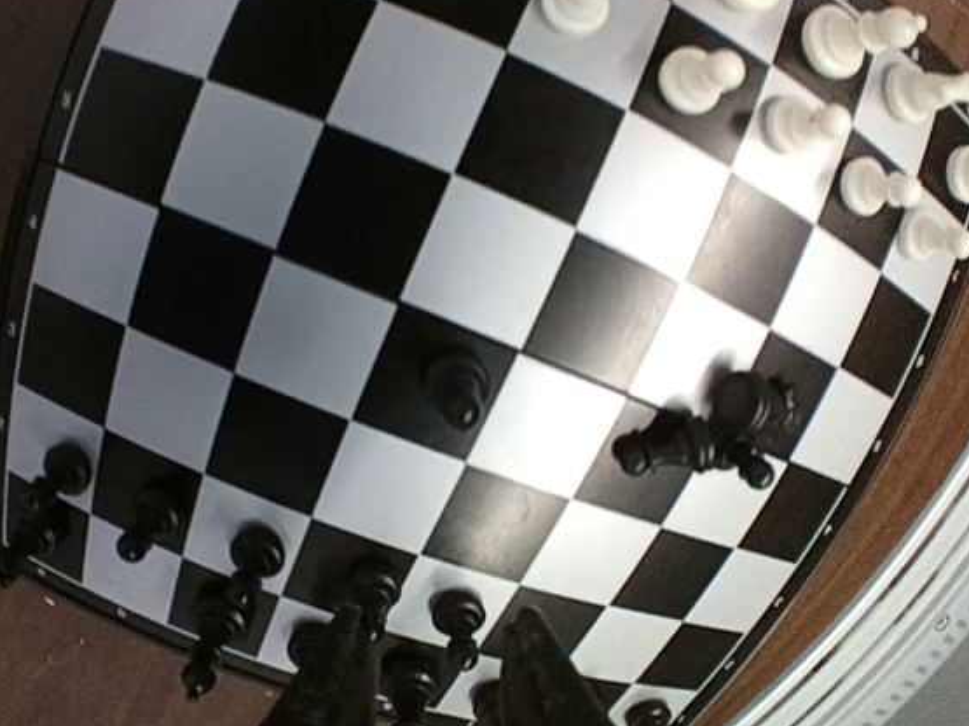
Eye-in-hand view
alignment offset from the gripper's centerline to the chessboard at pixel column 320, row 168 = Left by 3 cm and up by 7 cm
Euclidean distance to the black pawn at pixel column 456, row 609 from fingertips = 7 cm
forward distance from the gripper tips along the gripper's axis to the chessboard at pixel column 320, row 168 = 7 cm
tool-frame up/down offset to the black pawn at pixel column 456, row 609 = Down by 5 cm
